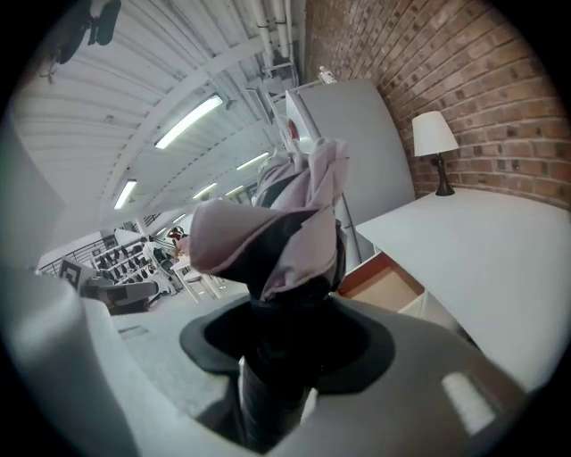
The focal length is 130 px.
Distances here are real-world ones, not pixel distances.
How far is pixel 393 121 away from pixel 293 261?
1010 millimetres

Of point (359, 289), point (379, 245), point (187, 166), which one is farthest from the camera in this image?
point (187, 166)

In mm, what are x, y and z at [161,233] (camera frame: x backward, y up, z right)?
(-4110, -171, -4892)

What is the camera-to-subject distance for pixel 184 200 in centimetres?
397.9

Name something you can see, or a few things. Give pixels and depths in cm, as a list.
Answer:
- drawer [382, 280]: 50.3 cm
- umbrella [277, 229]: 7.5 cm

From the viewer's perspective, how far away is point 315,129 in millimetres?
593

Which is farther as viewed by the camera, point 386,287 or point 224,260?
point 386,287

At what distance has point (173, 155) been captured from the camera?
2.188 m

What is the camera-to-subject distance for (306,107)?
560 millimetres

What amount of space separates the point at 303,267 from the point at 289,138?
4.228 feet

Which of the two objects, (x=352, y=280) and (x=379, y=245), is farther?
(x=352, y=280)

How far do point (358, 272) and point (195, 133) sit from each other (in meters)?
3.264

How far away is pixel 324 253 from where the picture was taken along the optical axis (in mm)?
82

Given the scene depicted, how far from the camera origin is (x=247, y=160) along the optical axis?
4151mm

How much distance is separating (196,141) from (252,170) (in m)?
1.964

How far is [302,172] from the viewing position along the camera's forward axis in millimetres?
90

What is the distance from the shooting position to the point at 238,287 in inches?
76.05

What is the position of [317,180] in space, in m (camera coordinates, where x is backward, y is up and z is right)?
(-0.085, 0.032, 0.020)
